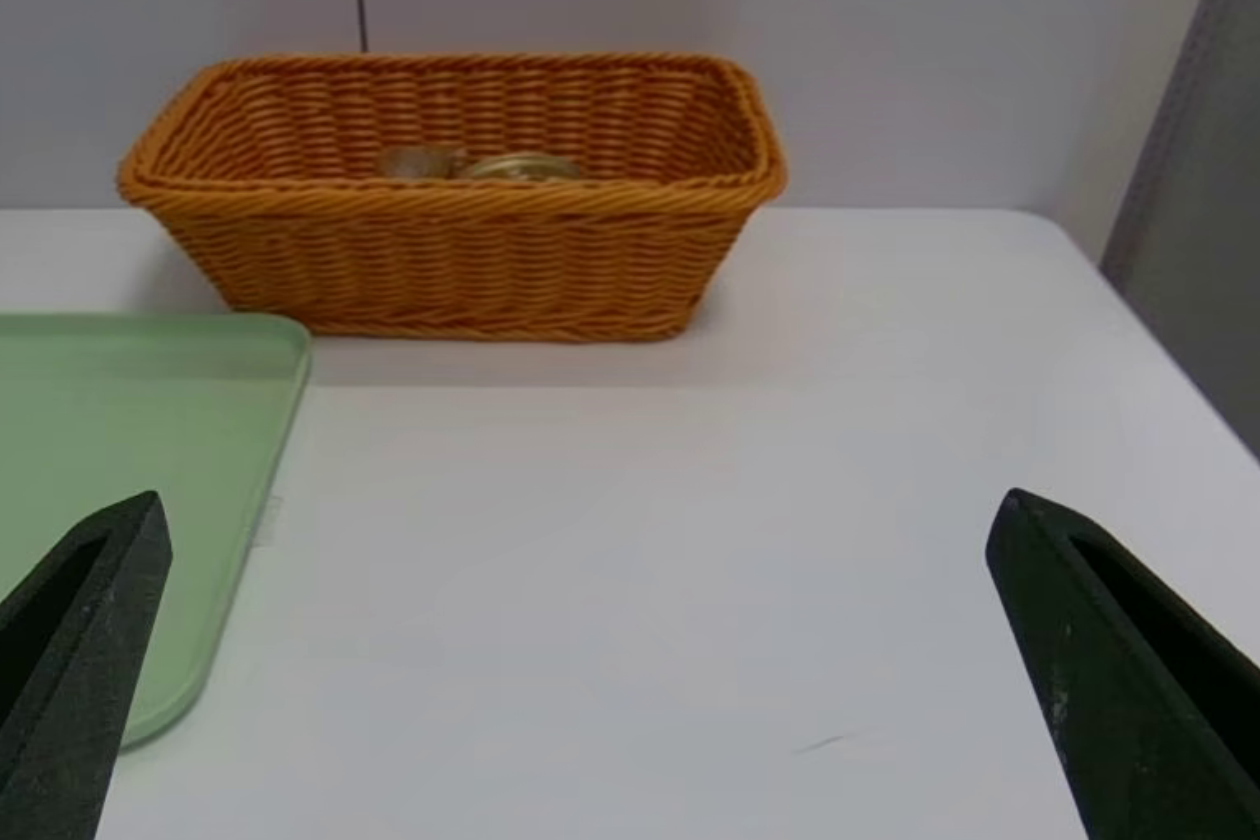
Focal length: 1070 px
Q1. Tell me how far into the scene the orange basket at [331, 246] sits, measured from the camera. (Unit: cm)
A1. That's 47.0 centimeters.

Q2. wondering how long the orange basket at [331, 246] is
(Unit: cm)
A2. close to 27.0 centimeters

